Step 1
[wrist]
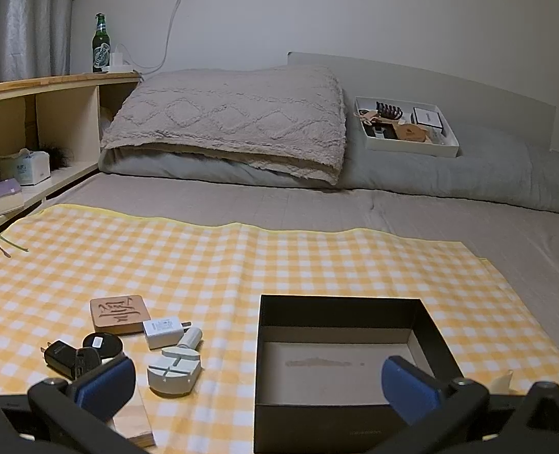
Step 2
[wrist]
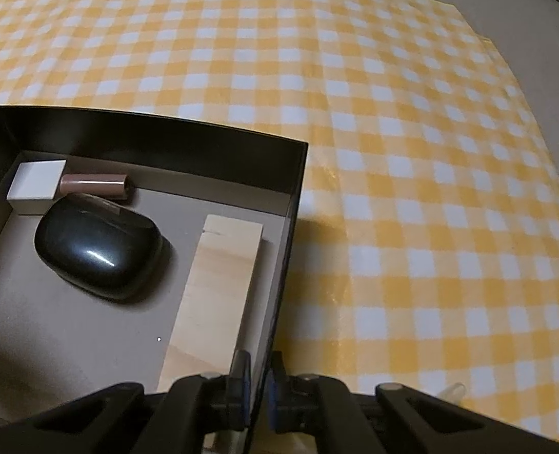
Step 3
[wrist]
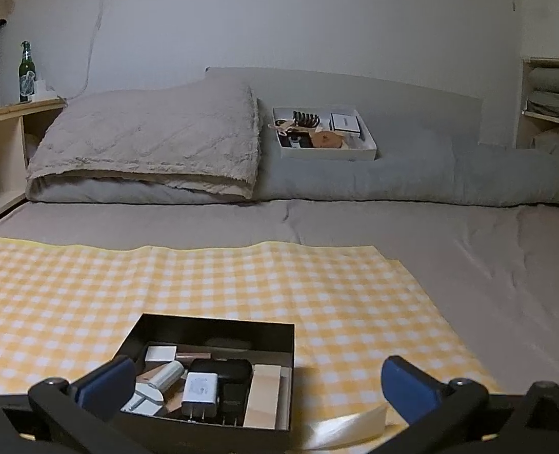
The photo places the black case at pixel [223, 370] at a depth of 42 cm.
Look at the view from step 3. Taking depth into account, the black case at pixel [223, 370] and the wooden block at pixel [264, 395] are 6 cm apart.
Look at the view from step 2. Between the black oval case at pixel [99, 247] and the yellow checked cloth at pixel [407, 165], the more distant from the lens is the yellow checked cloth.
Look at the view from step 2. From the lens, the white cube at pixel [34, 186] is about 20 cm away.
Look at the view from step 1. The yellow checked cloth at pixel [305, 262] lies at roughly 66 cm from the camera.
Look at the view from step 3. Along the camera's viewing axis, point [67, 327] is 51 cm out.
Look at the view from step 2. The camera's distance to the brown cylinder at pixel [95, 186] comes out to 21 cm.
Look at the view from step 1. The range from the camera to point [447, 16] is 118 cm.
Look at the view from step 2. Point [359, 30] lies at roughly 35 cm from the camera.
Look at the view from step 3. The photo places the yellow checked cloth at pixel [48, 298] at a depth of 57 cm.
